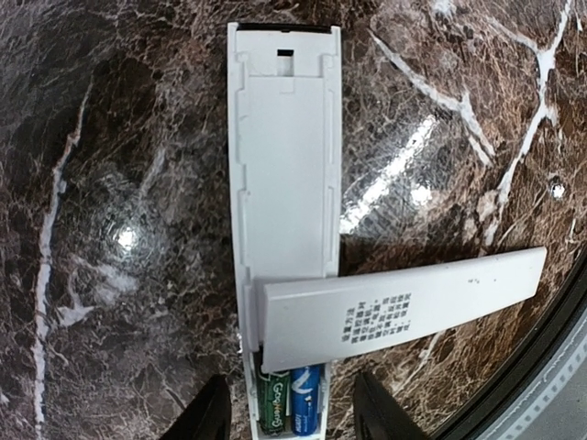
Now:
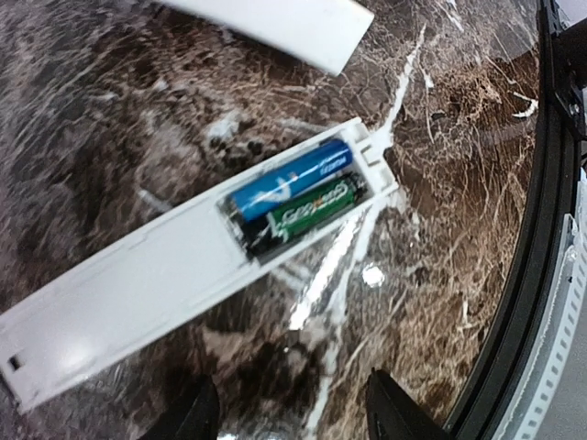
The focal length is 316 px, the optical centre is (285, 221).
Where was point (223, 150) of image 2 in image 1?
[445, 25]
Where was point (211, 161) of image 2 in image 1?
[436, 31]
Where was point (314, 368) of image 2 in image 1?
[478, 238]
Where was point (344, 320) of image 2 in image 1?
[506, 201]
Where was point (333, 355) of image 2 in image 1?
[493, 230]
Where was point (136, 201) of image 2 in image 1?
[370, 45]
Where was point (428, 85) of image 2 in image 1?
[579, 28]
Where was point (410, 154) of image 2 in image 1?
[563, 80]
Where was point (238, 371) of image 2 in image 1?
[428, 227]
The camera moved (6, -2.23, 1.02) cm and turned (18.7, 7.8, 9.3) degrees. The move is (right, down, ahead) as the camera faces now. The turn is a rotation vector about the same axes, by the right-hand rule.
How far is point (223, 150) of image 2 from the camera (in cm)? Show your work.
In image 1: (445, 25)
Lens distortion: too large to triangulate
Depth ≈ 11.3 cm
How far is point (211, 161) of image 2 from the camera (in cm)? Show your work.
In image 1: (436, 31)
Lens distortion: too large to triangulate
Depth ≈ 11.1 cm
